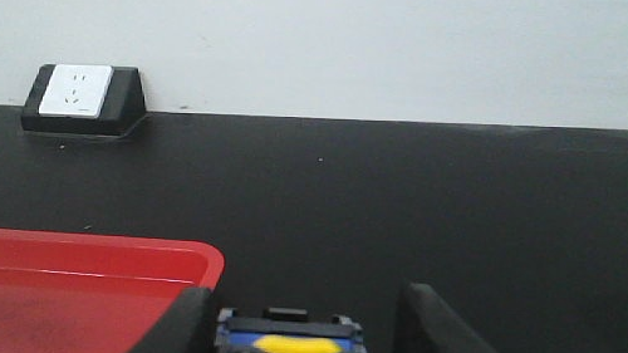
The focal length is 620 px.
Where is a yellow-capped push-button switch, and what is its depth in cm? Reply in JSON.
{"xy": [281, 347], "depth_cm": 9.5}
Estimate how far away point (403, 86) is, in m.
0.839
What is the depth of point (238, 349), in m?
0.092
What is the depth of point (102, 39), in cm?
87.8
